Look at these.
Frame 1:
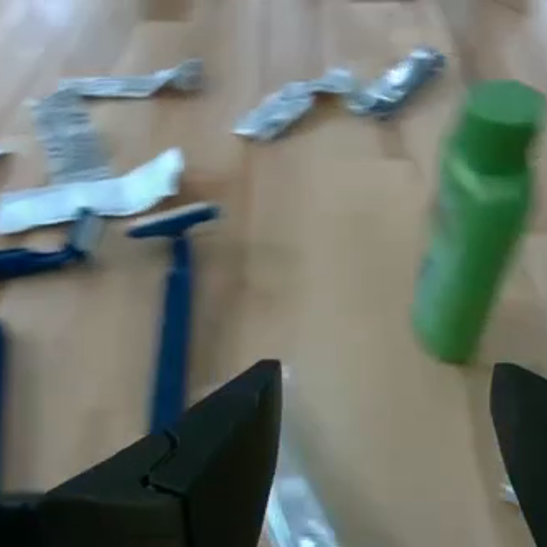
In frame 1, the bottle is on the right.
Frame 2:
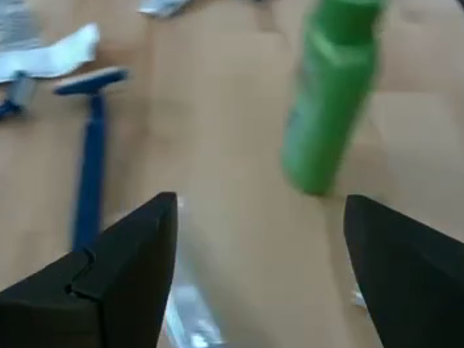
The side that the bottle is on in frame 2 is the right.
